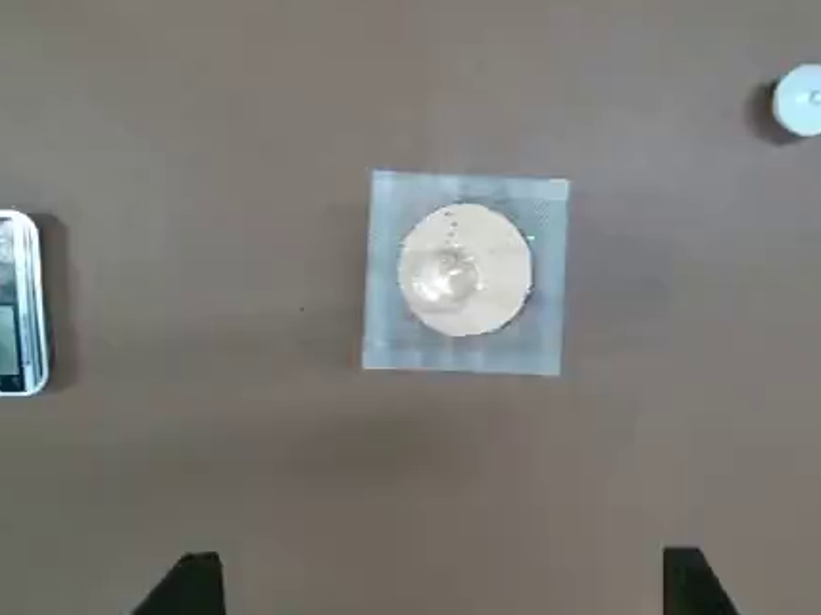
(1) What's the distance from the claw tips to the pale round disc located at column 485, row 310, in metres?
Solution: 0.313
